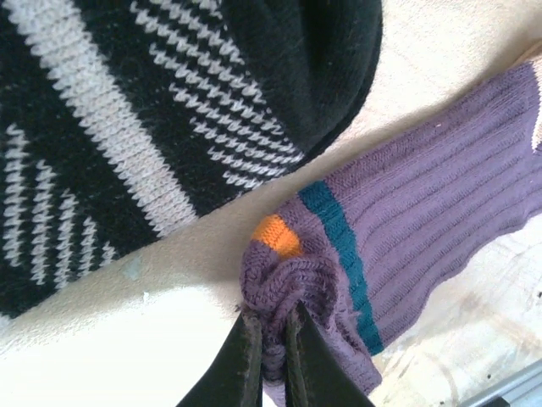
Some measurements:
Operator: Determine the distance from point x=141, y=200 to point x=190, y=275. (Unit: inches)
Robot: Looks like 1.4 in.
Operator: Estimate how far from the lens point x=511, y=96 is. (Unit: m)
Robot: I'd estimate 0.132 m.
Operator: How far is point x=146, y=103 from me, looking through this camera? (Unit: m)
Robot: Looks like 0.067 m.
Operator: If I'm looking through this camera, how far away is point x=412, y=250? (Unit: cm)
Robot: Close to 13.6 cm.
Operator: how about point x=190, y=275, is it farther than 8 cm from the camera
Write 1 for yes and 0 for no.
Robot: 1
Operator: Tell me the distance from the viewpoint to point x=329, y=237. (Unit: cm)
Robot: Somewhere near 10.4 cm.
